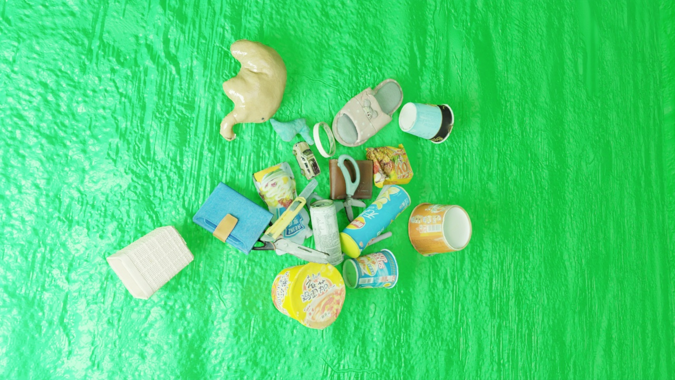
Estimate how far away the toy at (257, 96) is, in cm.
103.7
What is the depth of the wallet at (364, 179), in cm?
119.5
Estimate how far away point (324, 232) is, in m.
1.07
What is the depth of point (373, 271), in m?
1.12
